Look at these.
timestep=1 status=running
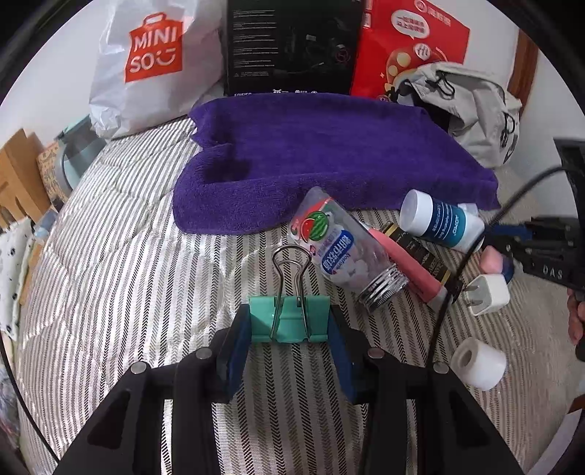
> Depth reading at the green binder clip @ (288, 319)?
0.111 metres
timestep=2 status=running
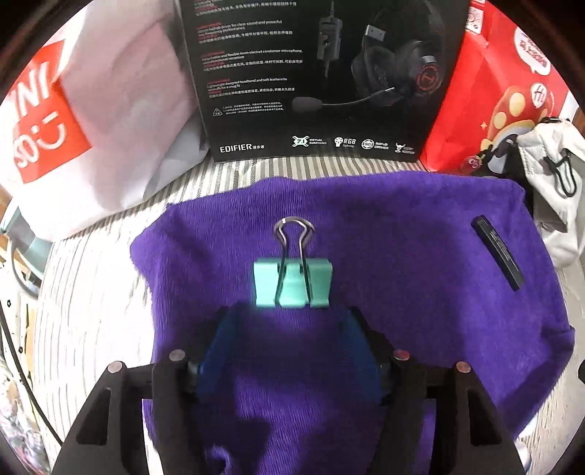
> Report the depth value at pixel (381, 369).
0.068 metres
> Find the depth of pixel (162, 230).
0.114 metres
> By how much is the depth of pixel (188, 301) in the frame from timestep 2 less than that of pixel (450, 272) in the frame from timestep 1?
0.028 metres
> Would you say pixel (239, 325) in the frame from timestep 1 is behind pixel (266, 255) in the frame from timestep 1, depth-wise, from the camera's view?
no
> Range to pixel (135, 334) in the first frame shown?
0.112 metres
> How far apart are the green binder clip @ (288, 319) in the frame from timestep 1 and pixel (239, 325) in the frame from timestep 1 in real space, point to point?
0.026 metres
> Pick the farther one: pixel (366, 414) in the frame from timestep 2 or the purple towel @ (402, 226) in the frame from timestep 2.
the purple towel @ (402, 226) in the frame from timestep 2
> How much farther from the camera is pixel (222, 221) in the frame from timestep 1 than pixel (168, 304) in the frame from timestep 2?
0.046 metres
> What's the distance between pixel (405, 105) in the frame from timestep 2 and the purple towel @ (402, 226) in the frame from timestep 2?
0.108 metres
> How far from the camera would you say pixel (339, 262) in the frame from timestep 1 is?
0.123 metres
